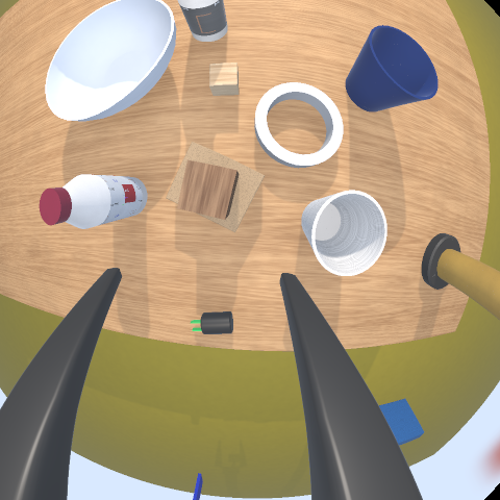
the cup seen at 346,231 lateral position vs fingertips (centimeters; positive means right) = +15.2
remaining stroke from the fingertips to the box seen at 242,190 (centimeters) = 14.3
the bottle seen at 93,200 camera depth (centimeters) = 16.5
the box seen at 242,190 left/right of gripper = right
